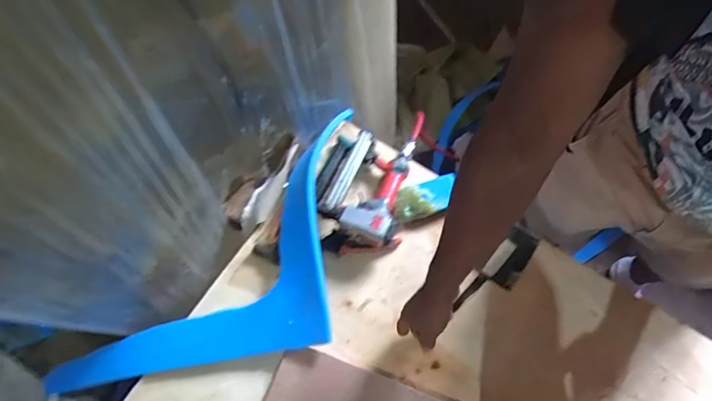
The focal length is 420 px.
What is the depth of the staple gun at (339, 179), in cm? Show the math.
Opposite edges: (367, 132), (343, 242)
Physical size ≈ 20.2 cm
Apparent size = √((367 - 343)² + (242 - 132)²) = 113 px
Depth = focal length · physical size / apparent size = 420 · 20.2 / 113 = 75.1 cm
